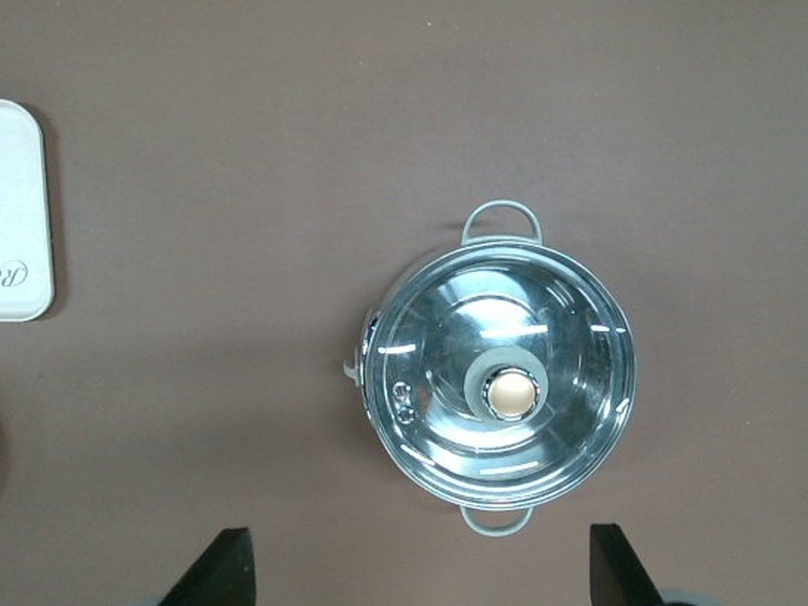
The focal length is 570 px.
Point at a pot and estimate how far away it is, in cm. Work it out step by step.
Location: (494, 365)
Edge pixels: (401, 469), (596, 278)
Apparent size = √((596 − 401)² + (469 − 278)²) = 273 px
Real size ≈ 24.1 cm
Distance from the camera = focal length × real size / apparent size = 570 × 24.1 / 273 = 50.3 cm
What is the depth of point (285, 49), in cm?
57.8
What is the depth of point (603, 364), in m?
0.55
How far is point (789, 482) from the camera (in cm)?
67.5
